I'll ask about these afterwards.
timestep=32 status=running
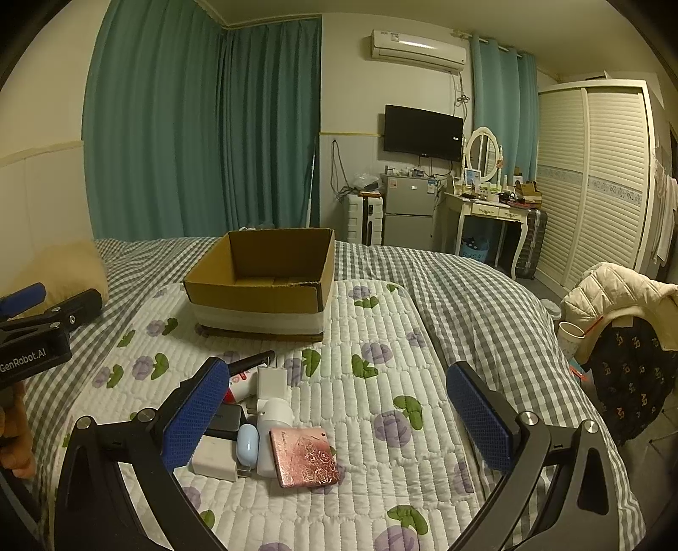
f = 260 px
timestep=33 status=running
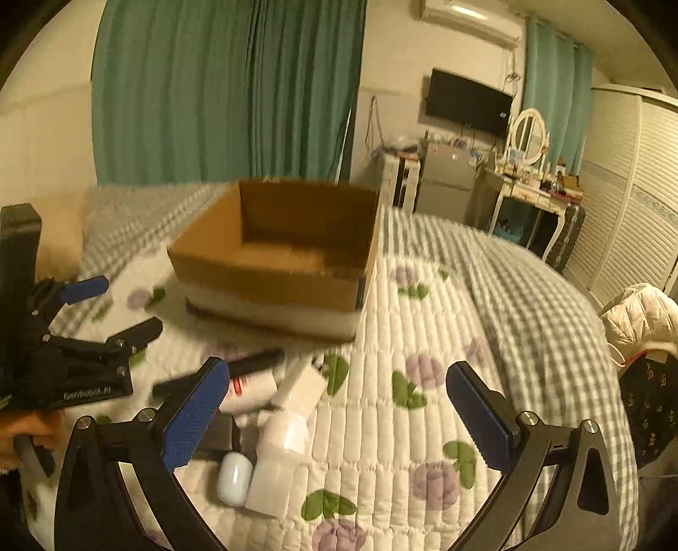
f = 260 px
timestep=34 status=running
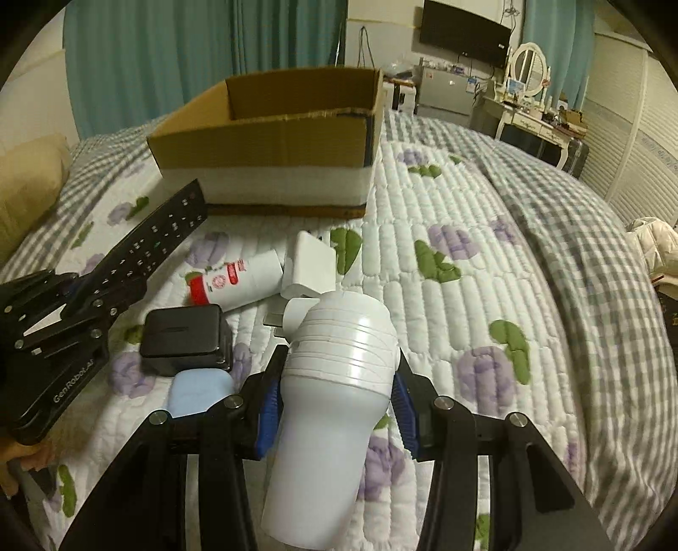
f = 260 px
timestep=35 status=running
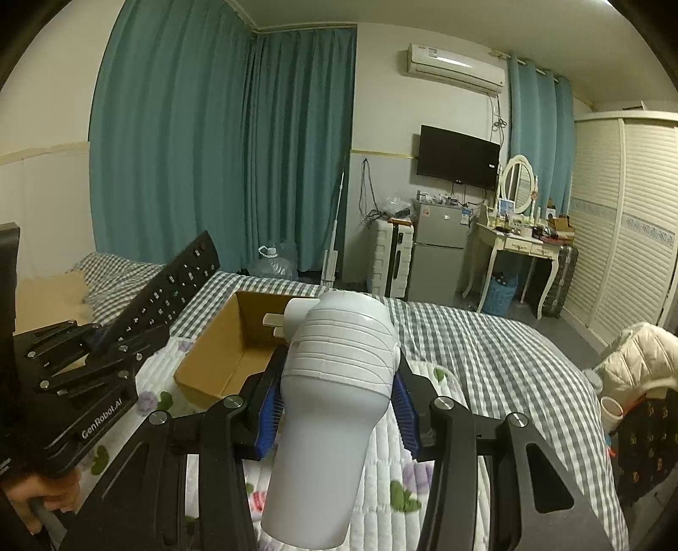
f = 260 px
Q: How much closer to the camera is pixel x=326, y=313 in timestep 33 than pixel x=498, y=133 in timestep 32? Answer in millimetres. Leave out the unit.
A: 1601
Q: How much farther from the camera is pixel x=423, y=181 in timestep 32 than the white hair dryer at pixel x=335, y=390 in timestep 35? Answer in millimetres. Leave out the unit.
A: 1776
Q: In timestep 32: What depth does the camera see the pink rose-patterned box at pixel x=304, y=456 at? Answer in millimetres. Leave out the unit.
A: 232
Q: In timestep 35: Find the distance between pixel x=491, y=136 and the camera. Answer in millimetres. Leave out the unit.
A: 1744
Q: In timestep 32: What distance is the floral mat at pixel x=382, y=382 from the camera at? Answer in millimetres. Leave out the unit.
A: 324
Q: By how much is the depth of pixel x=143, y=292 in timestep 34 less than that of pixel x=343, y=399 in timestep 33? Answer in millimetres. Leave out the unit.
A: 93
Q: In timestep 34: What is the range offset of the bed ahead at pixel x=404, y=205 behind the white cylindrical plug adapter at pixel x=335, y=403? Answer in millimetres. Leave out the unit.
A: 176
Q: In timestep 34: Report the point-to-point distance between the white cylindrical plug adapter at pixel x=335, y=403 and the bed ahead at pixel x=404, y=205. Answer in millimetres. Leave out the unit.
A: 223
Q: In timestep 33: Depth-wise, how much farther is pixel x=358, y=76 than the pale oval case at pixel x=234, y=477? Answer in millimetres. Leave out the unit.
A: 1488
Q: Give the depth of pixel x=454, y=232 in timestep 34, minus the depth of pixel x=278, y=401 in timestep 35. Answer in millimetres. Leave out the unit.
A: 138
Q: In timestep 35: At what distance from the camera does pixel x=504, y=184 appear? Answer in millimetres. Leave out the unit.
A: 1813
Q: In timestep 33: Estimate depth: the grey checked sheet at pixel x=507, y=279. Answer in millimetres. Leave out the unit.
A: 373
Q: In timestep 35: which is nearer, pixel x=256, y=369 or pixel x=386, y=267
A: pixel x=256, y=369
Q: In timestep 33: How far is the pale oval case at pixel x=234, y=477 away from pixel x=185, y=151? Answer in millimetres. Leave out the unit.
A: 1630
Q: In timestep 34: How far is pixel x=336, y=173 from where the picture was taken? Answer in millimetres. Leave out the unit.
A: 203
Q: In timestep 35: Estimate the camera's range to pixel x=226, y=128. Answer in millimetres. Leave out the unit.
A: 1615
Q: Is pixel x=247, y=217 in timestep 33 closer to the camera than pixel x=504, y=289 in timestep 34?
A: Nope.
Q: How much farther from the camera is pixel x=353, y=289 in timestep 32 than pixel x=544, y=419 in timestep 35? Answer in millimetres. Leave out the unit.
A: 285
